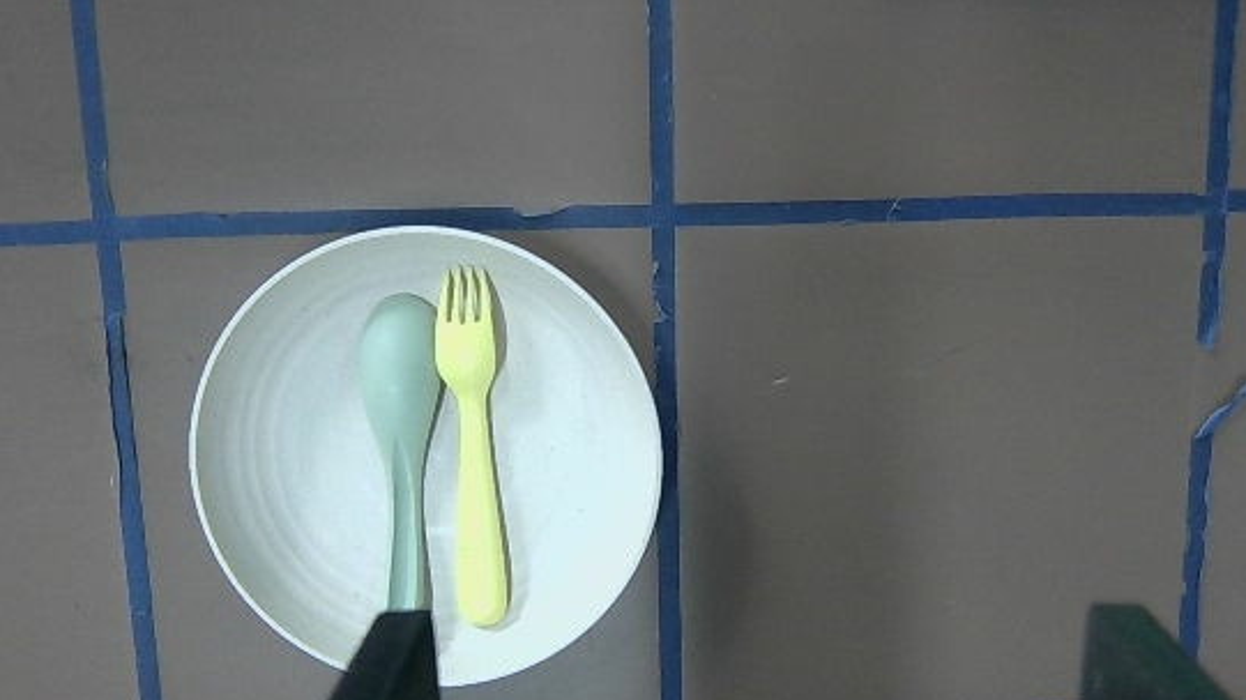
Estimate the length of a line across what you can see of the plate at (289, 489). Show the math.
Physical size ≈ 19.7 cm
Edge pixels: (192, 414), (660, 492)
Size in pixels = √((660 − 192)² + (492 − 414)²) = 474 px
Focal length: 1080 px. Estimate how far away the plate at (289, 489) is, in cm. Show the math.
Distance from the camera = focal length × physical size ÷ size in pixels = 1080 × 19.7 ÷ 474 = 44.9 cm
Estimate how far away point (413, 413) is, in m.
0.460
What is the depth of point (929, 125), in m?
0.457
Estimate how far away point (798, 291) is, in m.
0.468
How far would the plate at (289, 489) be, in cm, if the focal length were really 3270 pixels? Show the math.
Distance from the camera = focal length × physical size ÷ size in pixels = 3270 × 19.7 ÷ 474 = 135.9 cm
